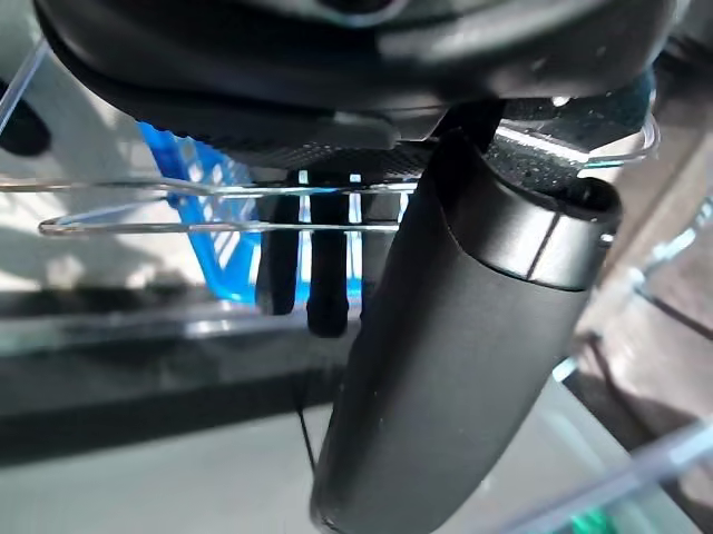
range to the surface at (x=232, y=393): 0.725 m
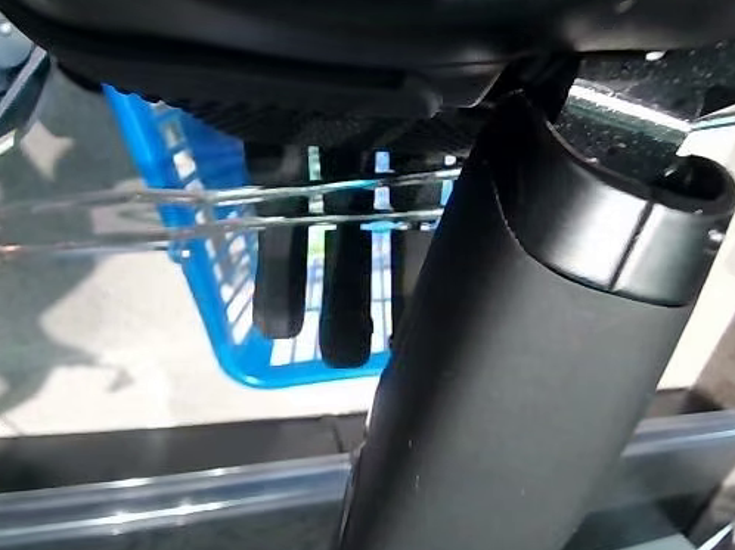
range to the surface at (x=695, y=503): 0.963 m
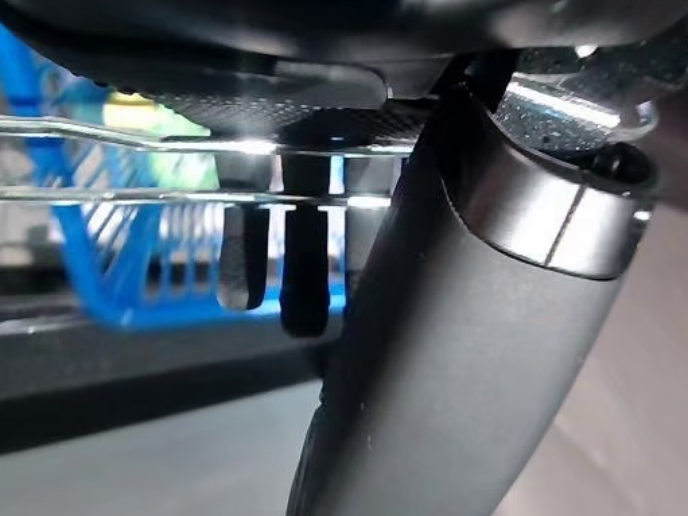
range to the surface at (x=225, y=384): 0.928 m
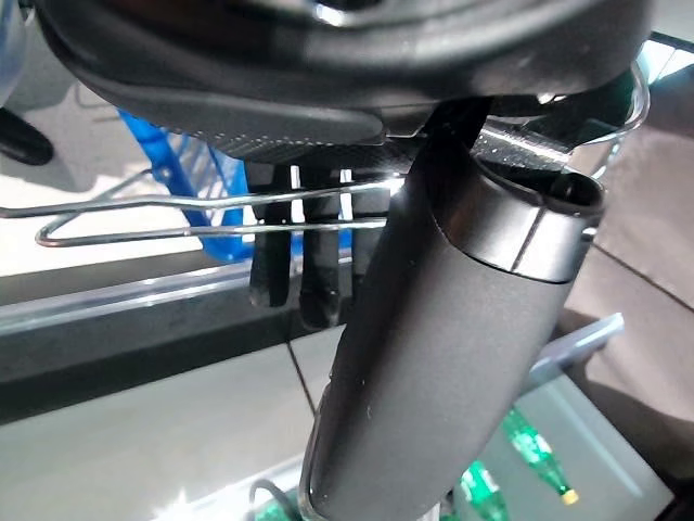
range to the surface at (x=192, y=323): 0.823 m
